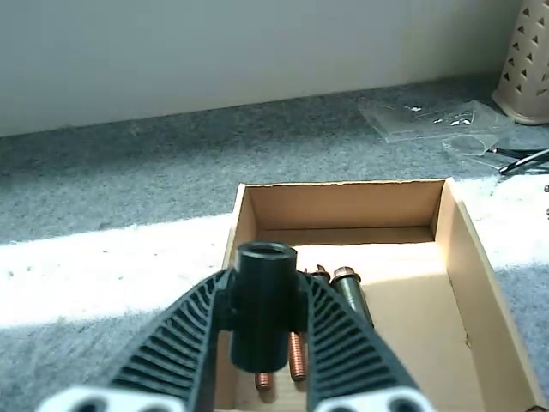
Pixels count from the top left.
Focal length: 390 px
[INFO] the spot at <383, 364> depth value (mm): 85
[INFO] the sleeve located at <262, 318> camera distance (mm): 118
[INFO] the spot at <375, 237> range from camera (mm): 302
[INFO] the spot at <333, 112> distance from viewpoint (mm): 443
